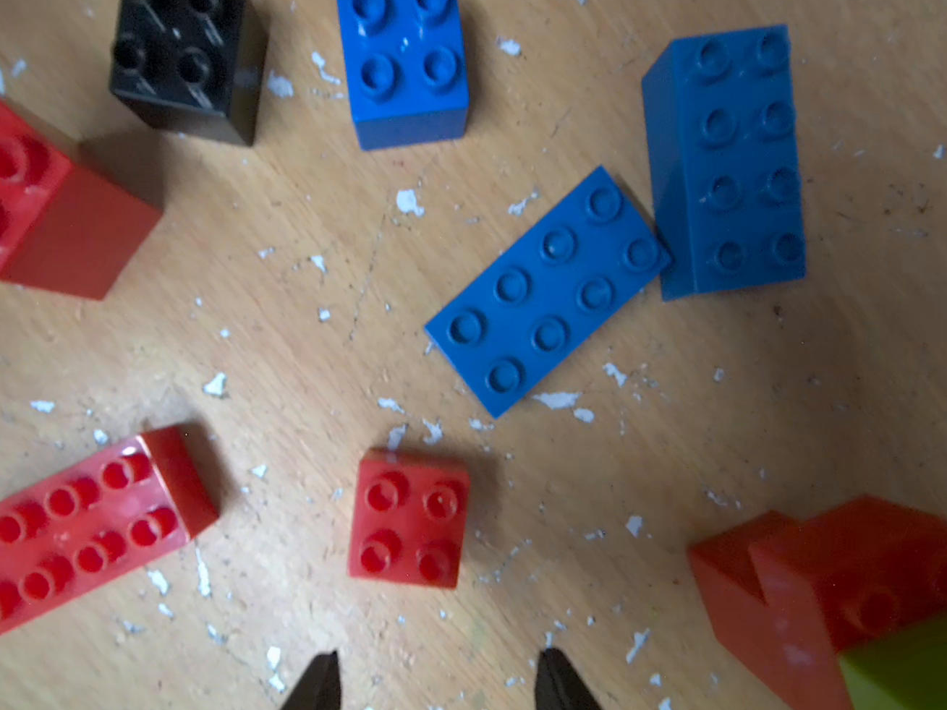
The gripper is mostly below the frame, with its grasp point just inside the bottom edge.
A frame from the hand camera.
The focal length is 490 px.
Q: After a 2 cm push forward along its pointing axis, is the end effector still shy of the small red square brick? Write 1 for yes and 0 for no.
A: 1
